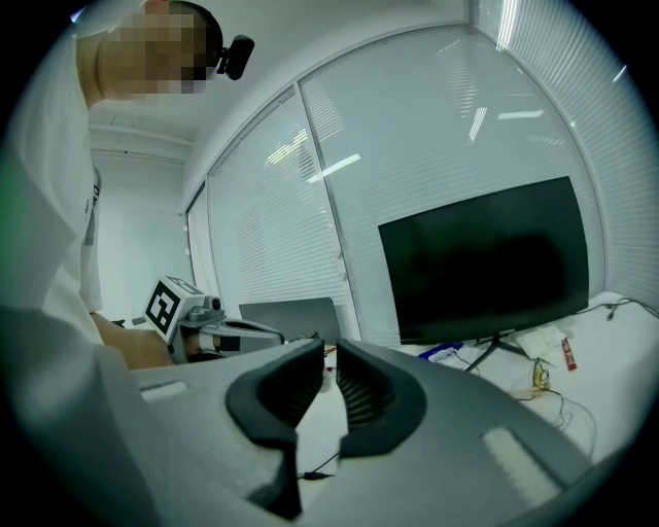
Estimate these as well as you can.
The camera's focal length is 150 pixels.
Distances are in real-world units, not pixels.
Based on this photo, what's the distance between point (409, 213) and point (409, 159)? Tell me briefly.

Just about 0.224 metres.

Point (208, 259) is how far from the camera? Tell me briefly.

It's about 1.346 metres away.

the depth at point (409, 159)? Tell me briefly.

Roughly 0.502 metres.

